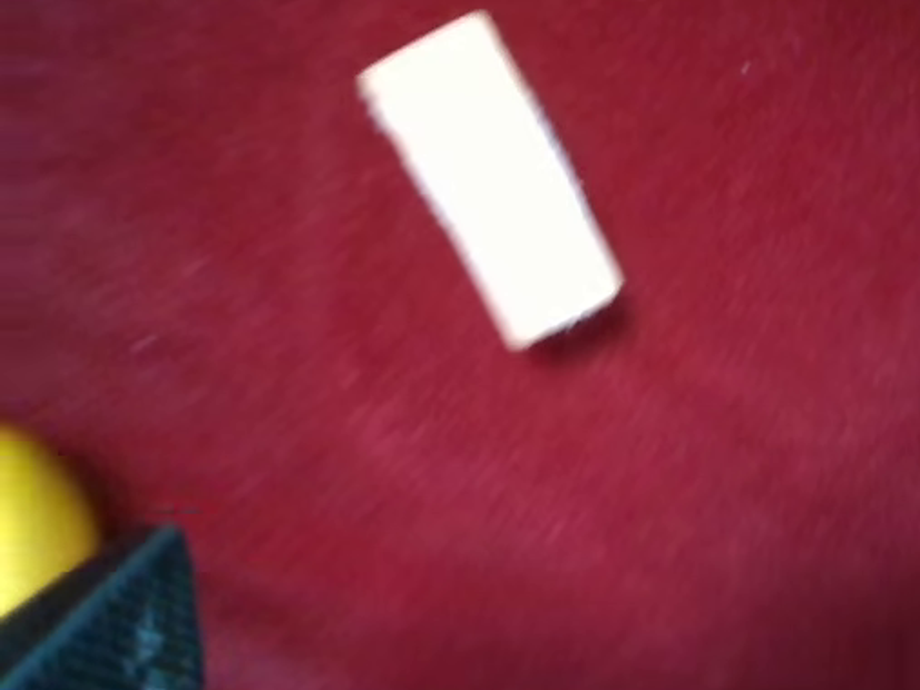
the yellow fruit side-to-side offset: left: 11.1 cm
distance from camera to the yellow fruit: 22.3 cm
